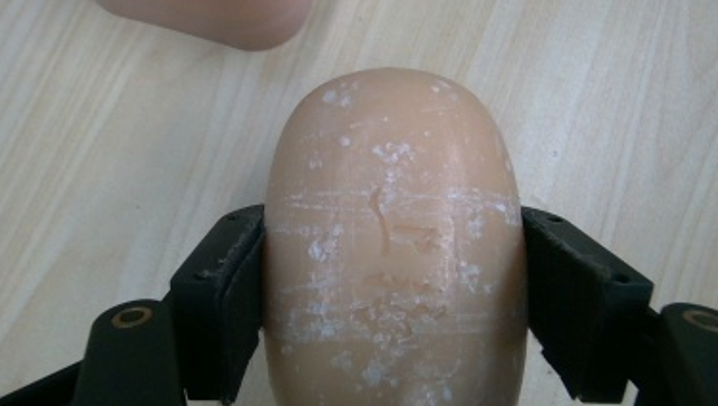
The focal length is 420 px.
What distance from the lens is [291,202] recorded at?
0.080 m

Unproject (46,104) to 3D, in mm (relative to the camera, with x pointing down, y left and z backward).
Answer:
(-36, 114, -149)

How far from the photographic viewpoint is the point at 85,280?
0.141 meters

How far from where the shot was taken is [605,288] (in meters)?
0.067

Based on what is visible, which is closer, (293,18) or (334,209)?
(334,209)

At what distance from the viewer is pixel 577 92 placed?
15.3cm

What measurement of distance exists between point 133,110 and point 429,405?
0.140 meters

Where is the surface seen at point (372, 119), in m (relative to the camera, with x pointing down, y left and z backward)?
(-0.016, -0.003, -0.081)

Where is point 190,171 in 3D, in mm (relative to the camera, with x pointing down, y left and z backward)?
(-11, 60, -146)

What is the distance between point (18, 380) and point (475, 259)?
157mm

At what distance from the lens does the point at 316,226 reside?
0.076 meters

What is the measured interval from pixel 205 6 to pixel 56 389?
0.116 metres

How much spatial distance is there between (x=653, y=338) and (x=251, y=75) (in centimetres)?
13.9

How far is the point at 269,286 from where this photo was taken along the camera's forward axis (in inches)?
3.17

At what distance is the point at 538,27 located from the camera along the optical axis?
15.6cm

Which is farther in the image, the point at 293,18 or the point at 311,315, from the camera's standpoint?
the point at 293,18

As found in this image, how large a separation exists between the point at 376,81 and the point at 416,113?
1.2 cm

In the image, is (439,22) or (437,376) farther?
(439,22)

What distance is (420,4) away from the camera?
0.156m

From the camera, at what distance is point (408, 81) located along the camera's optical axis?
8.6 centimetres
